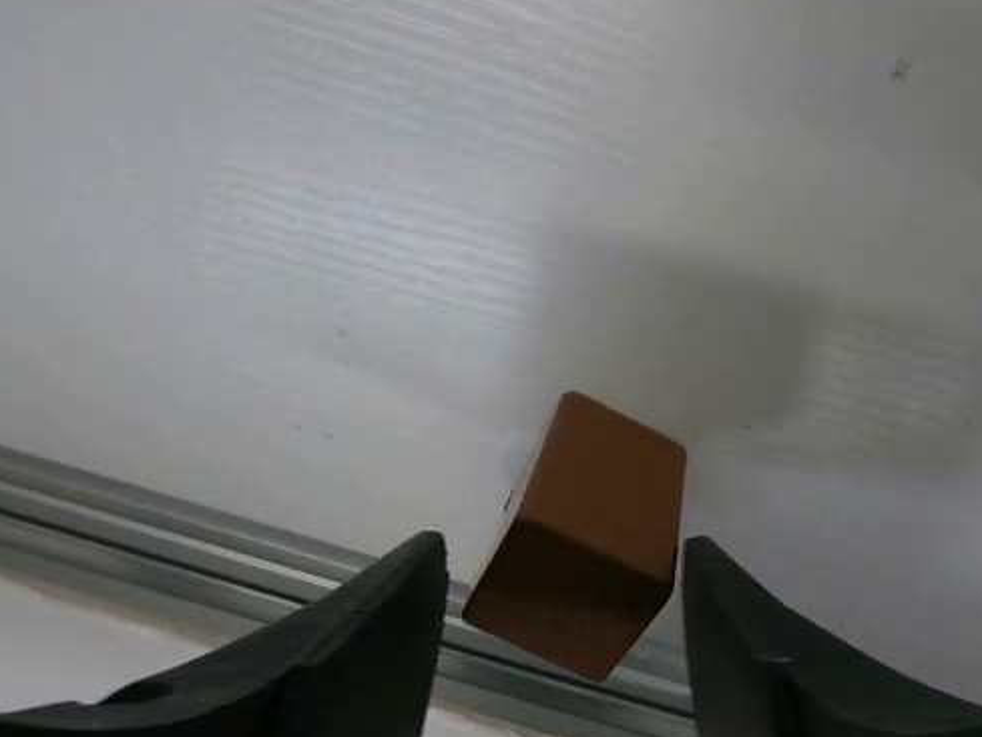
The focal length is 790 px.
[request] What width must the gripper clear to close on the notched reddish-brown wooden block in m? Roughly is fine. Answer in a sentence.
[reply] I'd estimate 0.03 m.
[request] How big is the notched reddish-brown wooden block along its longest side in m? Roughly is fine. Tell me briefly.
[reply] Estimated 0.05 m.
